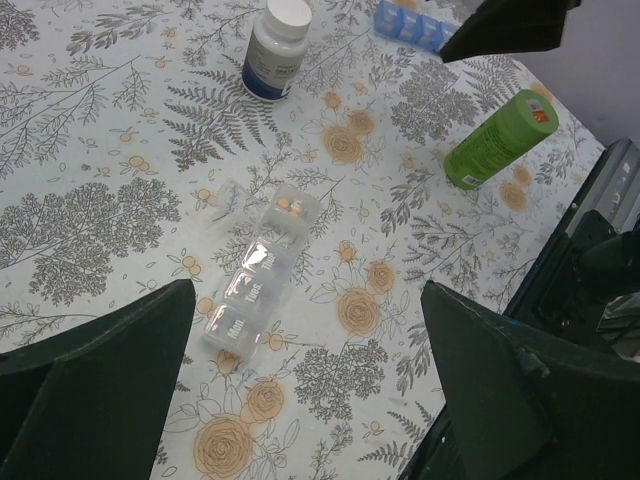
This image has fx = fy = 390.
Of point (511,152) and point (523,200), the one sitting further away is point (523,200).
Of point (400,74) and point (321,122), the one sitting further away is point (400,74).
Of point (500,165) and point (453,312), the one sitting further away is point (500,165).
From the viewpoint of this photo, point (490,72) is fifty-four centimetres away.
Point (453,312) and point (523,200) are forty-one centimetres apart.
